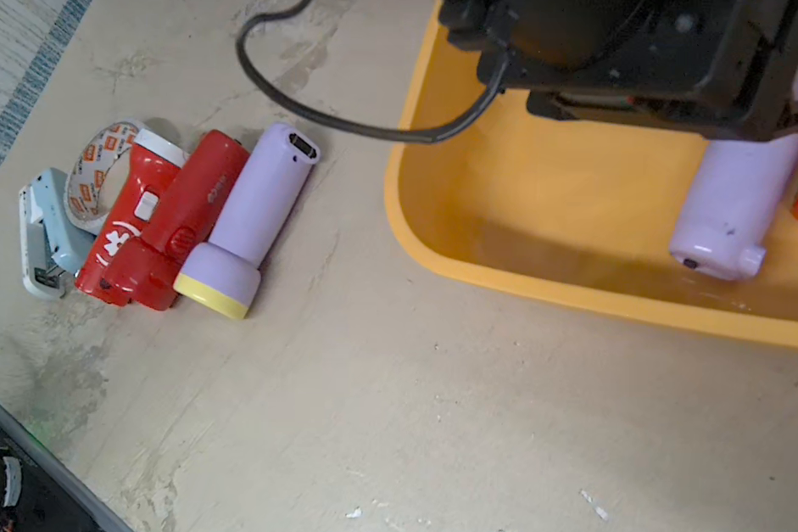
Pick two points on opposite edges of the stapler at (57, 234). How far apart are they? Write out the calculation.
Real size ≈ 10.2 cm
Endpoints: (57, 170), (57, 299)
Size in pixels = 299 - 170 = 129 px
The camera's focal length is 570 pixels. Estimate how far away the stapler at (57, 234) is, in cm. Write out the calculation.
Depth = focal length × real size / size in pixels = 570 × 10.2 / 129 = 45.1 cm
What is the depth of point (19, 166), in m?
0.553
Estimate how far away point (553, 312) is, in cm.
29.9
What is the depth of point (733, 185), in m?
0.247
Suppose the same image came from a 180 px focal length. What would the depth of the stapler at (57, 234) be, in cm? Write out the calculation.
Depth = focal length × real size / size in pixels = 180 × 10.2 / 129 = 14.2 cm
